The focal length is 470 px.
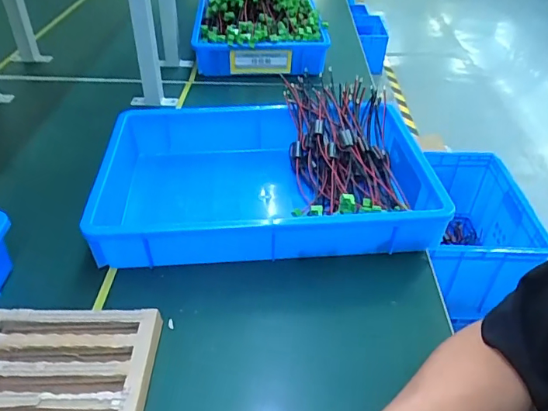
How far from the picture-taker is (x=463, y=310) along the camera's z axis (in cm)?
109.3

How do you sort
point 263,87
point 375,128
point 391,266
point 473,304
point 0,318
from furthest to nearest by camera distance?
point 473,304
point 263,87
point 375,128
point 391,266
point 0,318

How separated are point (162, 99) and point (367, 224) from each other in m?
0.493

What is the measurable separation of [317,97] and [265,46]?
0.732 ft

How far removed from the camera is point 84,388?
17.67 inches

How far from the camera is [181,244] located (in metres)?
0.543

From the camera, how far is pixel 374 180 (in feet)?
2.070

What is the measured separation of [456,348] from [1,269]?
47.3 centimetres

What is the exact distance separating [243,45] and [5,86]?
1.500 feet

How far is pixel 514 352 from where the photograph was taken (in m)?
0.397

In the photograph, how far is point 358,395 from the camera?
0.468 meters

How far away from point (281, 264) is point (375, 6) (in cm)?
177.0

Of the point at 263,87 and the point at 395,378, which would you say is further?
the point at 263,87

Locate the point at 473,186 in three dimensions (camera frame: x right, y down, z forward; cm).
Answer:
(52.5, -5.0, 125.1)

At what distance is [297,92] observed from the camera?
719 mm

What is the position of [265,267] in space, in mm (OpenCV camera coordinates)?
(-10, 76, 578)

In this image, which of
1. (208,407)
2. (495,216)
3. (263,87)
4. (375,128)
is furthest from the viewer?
(495,216)

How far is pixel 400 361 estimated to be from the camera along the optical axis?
49.4cm

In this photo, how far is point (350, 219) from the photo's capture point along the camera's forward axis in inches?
21.07

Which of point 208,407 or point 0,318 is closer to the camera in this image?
point 208,407

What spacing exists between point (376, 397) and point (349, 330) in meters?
0.074

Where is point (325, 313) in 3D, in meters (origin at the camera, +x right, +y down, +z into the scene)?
(0.058, 0.121, 0.529)

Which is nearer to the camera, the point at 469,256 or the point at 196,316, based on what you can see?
the point at 196,316
